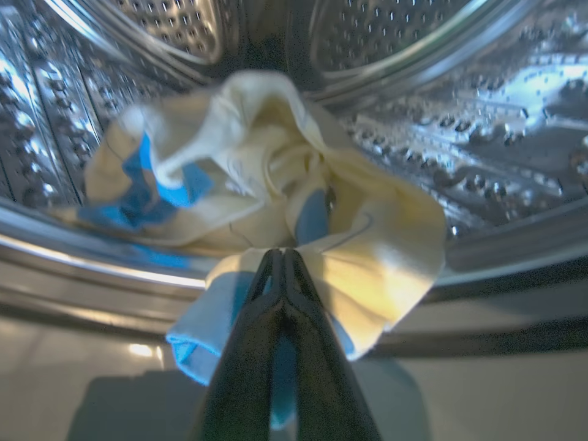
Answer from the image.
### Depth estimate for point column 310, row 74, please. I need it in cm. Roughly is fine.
33 cm

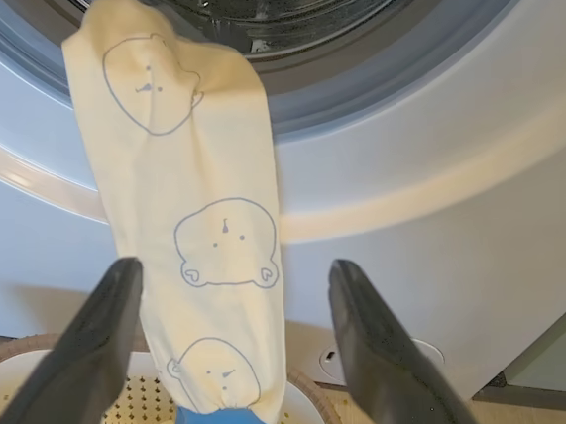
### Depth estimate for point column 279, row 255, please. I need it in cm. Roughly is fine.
32 cm

